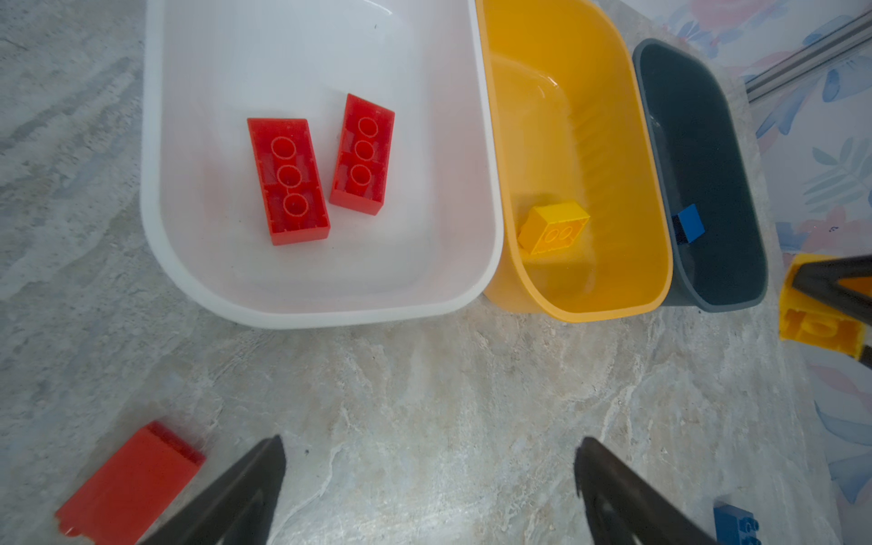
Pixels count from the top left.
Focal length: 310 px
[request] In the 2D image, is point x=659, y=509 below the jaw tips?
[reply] yes
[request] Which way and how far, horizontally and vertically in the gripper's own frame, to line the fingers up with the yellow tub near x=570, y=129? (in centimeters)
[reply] right 14.8, then up 7.6
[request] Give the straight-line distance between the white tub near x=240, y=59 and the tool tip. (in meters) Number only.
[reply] 0.238
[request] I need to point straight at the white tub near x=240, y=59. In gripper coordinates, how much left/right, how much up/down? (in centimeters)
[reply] left 11.6, then up 11.8
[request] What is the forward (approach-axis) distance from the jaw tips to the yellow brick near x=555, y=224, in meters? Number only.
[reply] 0.171
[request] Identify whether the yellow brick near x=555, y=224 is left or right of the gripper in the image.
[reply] right
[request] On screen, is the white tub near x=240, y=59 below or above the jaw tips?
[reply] above
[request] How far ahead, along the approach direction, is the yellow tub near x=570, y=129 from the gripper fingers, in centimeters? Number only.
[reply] 27.8
